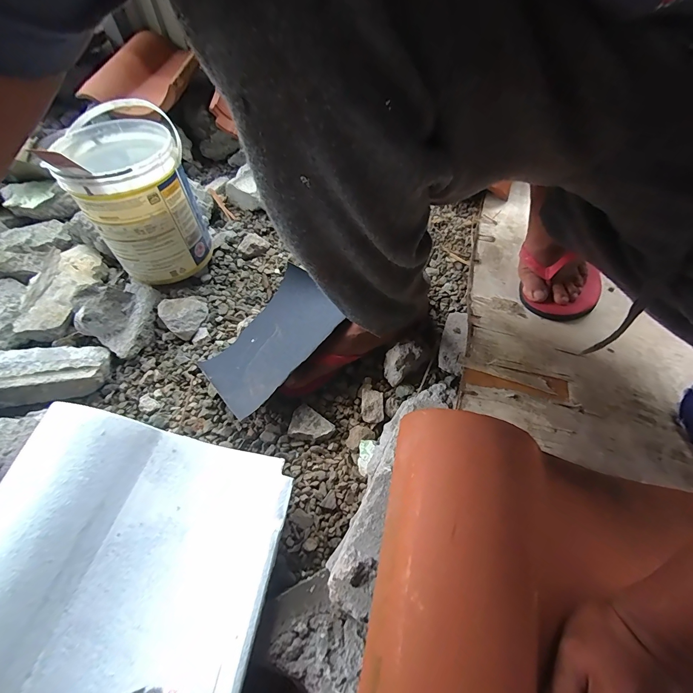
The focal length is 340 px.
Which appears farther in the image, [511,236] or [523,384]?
[511,236]

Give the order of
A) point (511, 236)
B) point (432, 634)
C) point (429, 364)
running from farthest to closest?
point (511, 236), point (429, 364), point (432, 634)

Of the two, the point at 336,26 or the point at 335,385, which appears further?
the point at 335,385

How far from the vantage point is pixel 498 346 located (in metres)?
0.436

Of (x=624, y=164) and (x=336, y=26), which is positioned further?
(x=624, y=164)

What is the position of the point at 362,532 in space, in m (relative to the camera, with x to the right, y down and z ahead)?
(0.016, 0.189, 0.345)

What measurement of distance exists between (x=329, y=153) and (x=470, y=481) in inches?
9.95

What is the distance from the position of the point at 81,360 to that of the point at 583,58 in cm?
65.6

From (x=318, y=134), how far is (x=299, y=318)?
34.1 centimetres

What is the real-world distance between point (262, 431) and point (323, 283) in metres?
0.256

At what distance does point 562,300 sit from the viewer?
52.1 cm

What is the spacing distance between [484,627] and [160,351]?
0.553 meters

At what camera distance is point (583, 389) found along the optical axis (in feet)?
1.332

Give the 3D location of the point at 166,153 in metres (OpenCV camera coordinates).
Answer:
(-0.266, -0.284, 0.502)

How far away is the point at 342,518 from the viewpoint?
0.417 meters

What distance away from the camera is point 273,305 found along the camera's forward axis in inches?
21.23

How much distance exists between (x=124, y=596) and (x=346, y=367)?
0.359m

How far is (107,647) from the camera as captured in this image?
32.8 centimetres

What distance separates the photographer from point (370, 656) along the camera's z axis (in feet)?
0.783

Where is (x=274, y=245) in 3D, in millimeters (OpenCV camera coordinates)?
(-147, -206, 696)

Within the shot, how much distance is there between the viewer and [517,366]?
1.370 ft

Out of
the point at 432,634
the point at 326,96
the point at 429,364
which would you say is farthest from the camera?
the point at 429,364

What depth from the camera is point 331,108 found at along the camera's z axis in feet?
0.548
